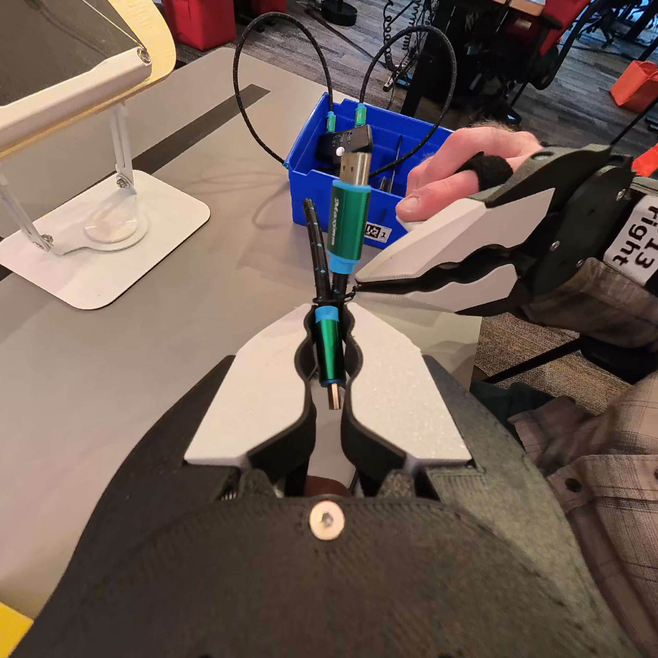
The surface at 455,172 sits 168 millimeters from the camera.
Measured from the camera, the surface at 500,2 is 1133 millimeters away.
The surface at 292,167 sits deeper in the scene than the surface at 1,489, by 134 millimeters.
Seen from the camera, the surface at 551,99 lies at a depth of 2750 millimeters.
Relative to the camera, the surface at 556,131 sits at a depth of 2427 millimeters.
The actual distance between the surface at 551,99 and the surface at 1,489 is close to 4294 millimeters.
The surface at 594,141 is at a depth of 2456 millimeters.
